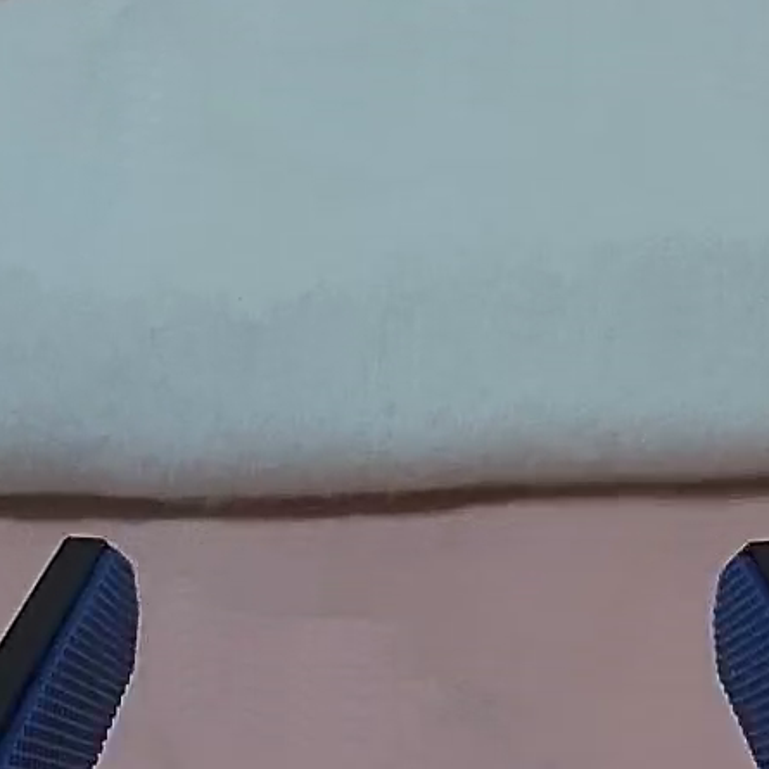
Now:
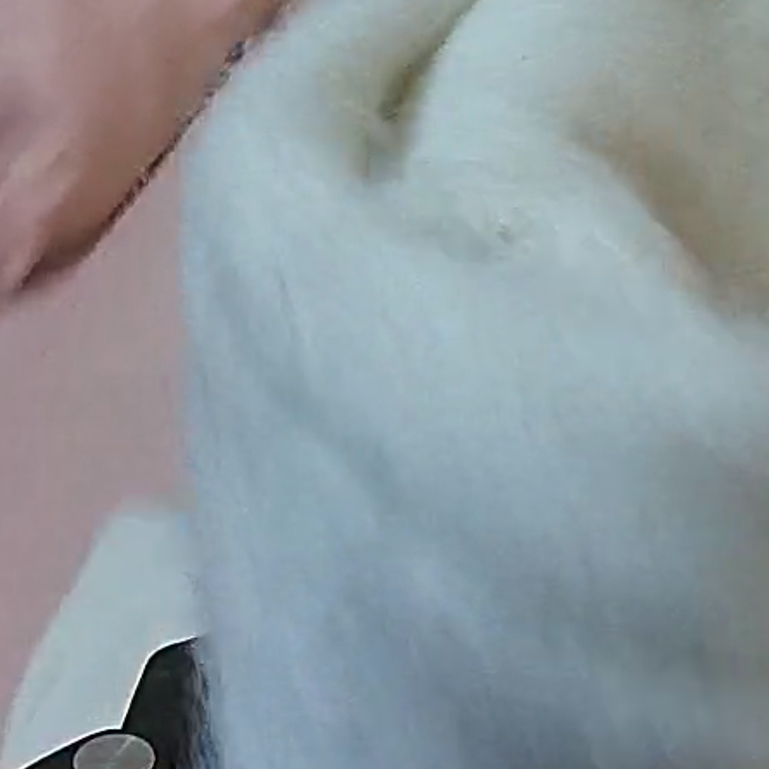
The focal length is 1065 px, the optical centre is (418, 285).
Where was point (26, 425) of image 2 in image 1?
out of view
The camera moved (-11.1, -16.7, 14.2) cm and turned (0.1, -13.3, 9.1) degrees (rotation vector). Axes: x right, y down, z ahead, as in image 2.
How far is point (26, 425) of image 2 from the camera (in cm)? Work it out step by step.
Match in image 1: out of view, so can't triangulate
Estimated depth: about 50.7 cm
